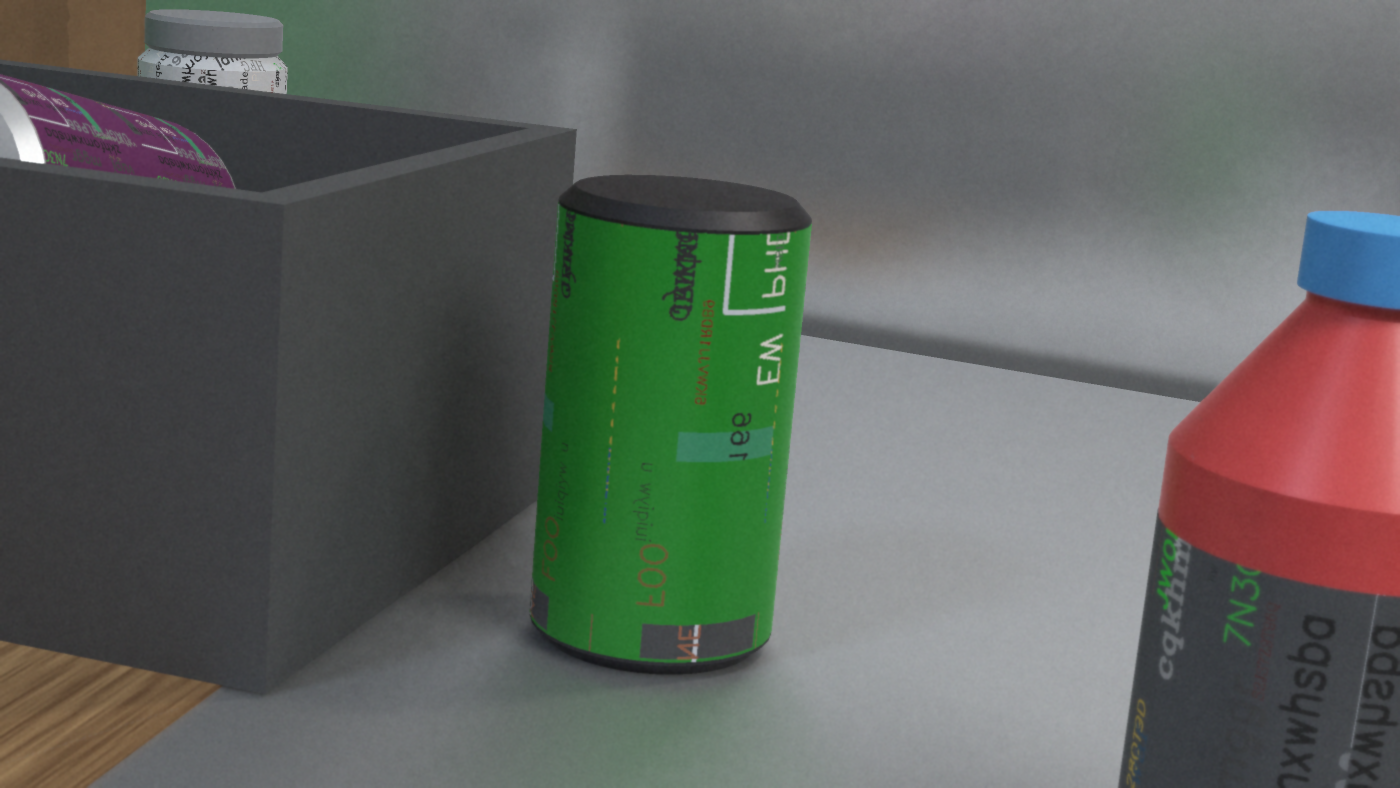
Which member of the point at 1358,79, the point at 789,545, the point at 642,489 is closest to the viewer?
the point at 642,489

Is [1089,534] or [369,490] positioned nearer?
[369,490]

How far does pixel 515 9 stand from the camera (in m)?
1.028

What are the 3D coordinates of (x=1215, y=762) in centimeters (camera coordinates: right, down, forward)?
(9.5, 6.8, 38.6)

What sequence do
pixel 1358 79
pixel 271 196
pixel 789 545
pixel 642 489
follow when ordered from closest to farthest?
pixel 271 196 < pixel 642 489 < pixel 789 545 < pixel 1358 79

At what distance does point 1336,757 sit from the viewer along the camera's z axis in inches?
14.78

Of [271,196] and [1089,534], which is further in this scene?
[1089,534]

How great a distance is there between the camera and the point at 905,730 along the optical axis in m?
0.522

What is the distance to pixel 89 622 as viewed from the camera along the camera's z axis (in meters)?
0.518

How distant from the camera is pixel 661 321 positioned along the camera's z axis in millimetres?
518

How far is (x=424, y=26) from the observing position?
1.049 metres

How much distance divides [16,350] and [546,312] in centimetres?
19.7

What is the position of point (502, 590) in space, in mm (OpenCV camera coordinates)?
(-56, 56, 597)

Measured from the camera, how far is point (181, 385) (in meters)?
0.497

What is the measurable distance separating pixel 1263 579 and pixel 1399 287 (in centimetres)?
5.8

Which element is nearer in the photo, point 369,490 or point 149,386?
point 149,386

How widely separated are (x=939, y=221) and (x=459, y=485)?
16.12 inches

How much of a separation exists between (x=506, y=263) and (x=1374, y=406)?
1.020ft

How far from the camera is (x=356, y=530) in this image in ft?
1.792

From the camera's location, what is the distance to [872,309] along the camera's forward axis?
986 millimetres

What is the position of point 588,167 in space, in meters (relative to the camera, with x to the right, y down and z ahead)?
(-0.055, -0.111, 1.029)

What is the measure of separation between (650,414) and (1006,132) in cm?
46.4

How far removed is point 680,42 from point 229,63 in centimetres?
22.3
